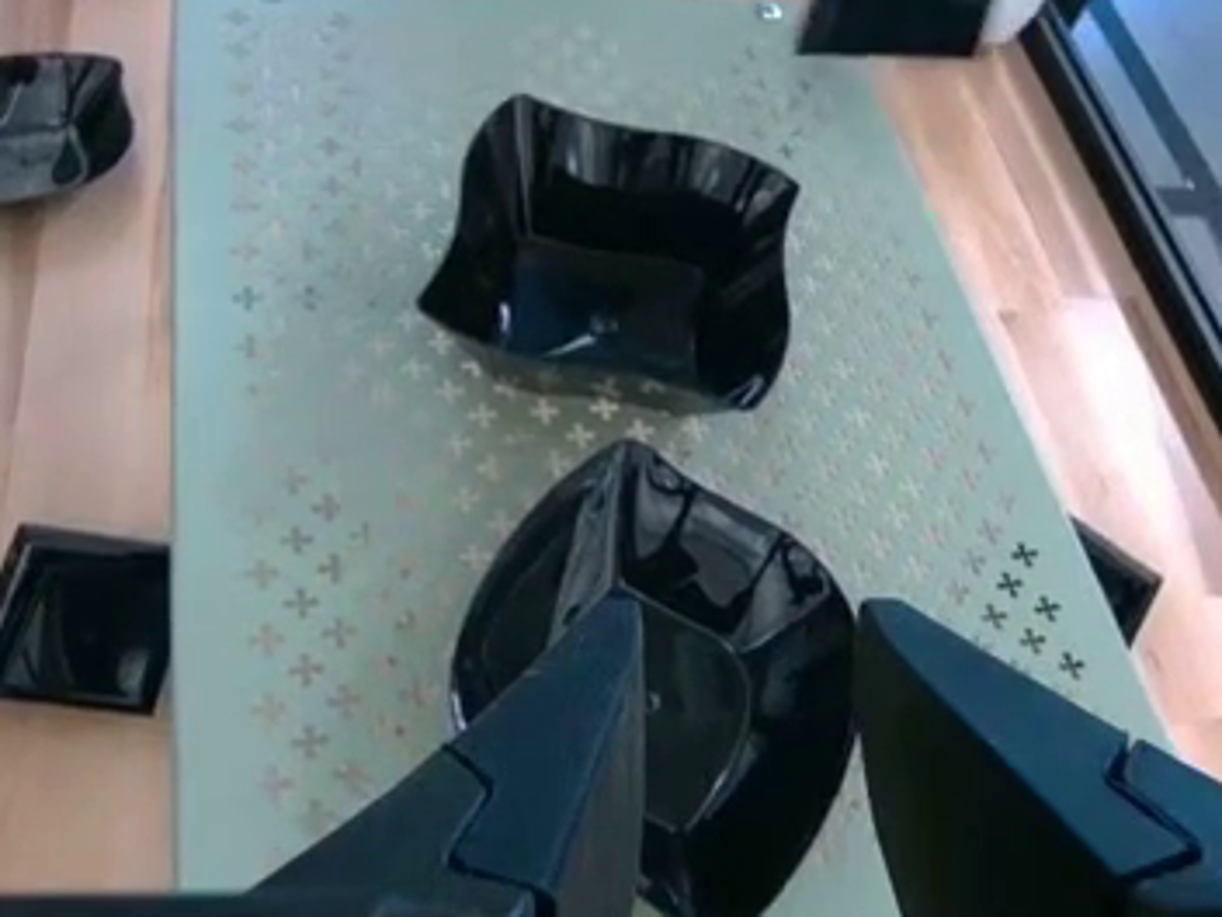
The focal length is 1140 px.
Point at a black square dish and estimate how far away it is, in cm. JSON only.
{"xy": [74, 620], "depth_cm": 38.0}
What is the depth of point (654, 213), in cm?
31.6
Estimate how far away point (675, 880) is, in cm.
21.9
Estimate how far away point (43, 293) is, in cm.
45.5
